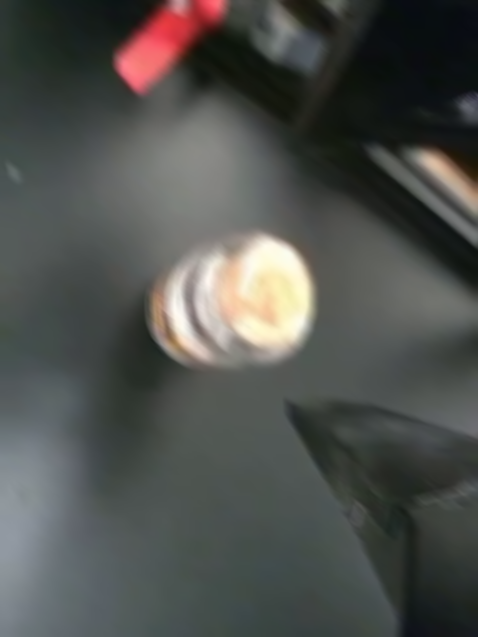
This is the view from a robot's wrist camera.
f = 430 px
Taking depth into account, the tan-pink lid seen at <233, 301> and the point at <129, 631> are 126 millimeters apart.
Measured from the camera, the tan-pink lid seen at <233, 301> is 117 millimeters away.
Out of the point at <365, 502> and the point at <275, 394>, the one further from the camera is the point at <275, 394>.
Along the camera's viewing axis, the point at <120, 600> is 153 millimeters out.
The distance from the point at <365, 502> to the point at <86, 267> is 123 millimeters.
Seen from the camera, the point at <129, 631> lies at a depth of 154 millimeters.
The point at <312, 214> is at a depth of 201 millimeters.
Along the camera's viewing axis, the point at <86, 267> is 154 millimeters out.
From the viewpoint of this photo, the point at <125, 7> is 164 millimeters away.
